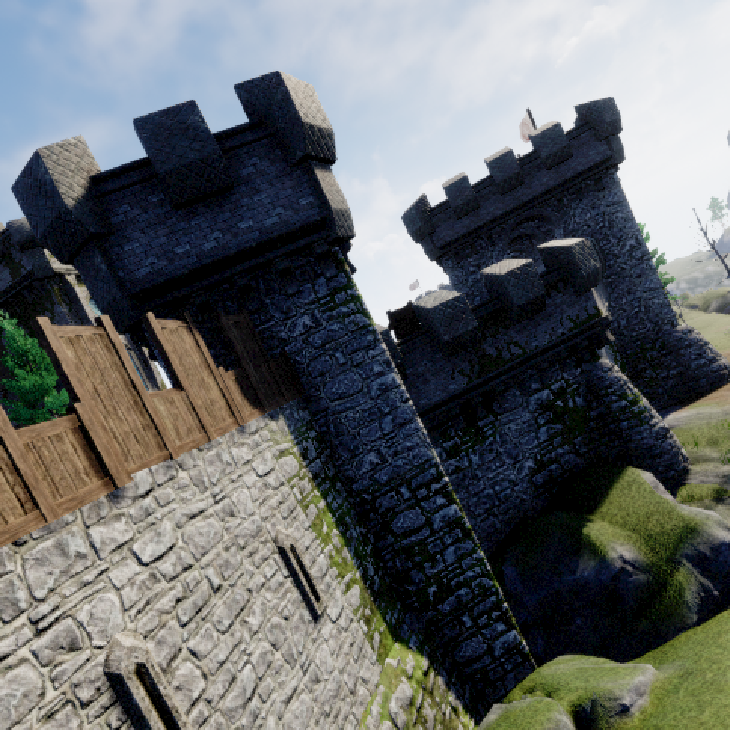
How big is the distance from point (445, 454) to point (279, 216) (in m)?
10.4

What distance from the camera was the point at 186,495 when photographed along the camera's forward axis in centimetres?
663

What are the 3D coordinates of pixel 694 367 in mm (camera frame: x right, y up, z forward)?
(16995, -187, 24957)

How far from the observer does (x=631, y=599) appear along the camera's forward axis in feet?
43.2

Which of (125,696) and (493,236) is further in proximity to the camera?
(493,236)

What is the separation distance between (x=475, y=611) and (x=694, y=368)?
796 inches

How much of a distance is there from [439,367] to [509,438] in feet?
13.1

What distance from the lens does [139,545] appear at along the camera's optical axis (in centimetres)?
559

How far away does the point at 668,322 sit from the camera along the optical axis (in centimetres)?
2622

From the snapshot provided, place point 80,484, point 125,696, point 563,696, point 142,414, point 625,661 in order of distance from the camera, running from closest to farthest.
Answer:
point 125,696, point 80,484, point 142,414, point 563,696, point 625,661

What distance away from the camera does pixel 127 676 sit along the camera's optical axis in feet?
15.3

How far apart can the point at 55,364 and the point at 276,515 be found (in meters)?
4.28

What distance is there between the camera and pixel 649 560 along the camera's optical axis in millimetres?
13563

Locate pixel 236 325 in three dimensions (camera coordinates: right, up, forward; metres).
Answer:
(-2.65, 0.79, 10.03)

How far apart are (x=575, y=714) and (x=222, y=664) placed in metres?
7.42

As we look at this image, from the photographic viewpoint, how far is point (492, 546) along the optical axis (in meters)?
17.6

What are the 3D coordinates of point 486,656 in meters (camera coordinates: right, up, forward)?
(3.11, -7.49, 11.81)

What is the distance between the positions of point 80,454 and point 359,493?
714 cm

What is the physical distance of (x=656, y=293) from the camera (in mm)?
26201

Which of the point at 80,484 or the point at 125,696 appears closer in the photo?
the point at 125,696

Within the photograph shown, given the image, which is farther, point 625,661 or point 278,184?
point 625,661

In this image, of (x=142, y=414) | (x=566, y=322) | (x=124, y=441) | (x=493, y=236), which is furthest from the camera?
(x=493, y=236)

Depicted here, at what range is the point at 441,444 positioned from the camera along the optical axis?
57.5ft
